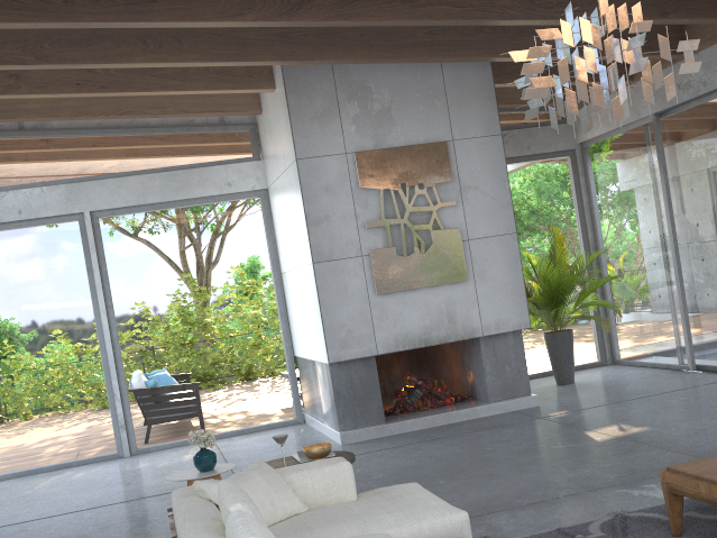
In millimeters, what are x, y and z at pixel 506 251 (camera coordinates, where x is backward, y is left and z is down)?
(-9664, -1445, -174)

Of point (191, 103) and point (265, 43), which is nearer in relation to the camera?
point (265, 43)

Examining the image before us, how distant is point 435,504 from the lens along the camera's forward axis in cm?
493

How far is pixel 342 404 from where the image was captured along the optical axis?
30.8 feet

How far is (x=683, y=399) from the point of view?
867 cm

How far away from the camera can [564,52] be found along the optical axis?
13.7ft

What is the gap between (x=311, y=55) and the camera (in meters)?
8.72

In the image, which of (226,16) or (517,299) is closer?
(226,16)

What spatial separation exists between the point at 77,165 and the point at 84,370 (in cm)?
221

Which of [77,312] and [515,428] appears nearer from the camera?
[515,428]

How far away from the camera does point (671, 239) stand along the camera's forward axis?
10381mm

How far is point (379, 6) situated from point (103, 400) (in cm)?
553

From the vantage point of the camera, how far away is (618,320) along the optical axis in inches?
465

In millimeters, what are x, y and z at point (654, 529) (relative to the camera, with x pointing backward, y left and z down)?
(-4870, -1482, 1302)

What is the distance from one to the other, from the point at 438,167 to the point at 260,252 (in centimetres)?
270

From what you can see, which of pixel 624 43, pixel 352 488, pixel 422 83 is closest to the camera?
pixel 624 43

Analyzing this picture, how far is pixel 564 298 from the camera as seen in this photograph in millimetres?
10762

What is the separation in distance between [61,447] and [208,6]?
18.1 feet

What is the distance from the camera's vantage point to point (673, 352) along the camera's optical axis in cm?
1067

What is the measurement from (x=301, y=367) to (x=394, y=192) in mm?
2651

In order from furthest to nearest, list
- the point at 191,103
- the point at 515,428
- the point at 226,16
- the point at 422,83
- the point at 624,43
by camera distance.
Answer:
1. the point at 191,103
2. the point at 422,83
3. the point at 515,428
4. the point at 226,16
5. the point at 624,43

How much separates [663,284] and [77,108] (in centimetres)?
645

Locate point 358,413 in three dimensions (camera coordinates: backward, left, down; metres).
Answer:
(-9.41, 0.00, 1.38)
